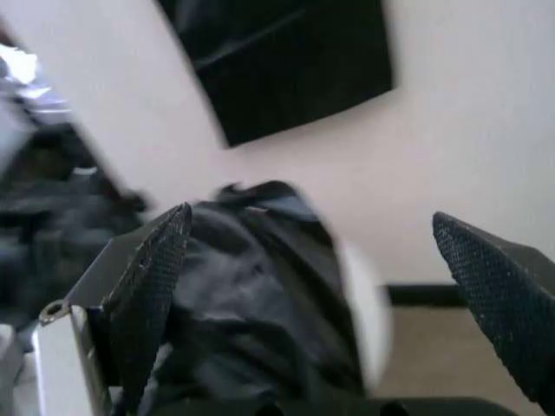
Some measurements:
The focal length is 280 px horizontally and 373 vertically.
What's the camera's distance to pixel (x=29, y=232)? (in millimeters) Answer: From where the picture was taken, pixel (x=29, y=232) is about 622 millimeters away.
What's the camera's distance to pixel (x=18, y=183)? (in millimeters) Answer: From where the picture was taken, pixel (x=18, y=183) is about 716 millimeters away.
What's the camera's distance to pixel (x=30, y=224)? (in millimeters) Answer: From where the picture was taken, pixel (x=30, y=224) is about 632 millimeters away.
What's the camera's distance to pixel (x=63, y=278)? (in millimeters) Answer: From where the picture was taken, pixel (x=63, y=278) is about 603 millimeters away.
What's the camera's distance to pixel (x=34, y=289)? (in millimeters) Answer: From where the picture was taken, pixel (x=34, y=289) is about 577 millimeters away.
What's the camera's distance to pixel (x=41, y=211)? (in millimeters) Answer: From where the picture was taken, pixel (x=41, y=211) is about 654 millimeters away.
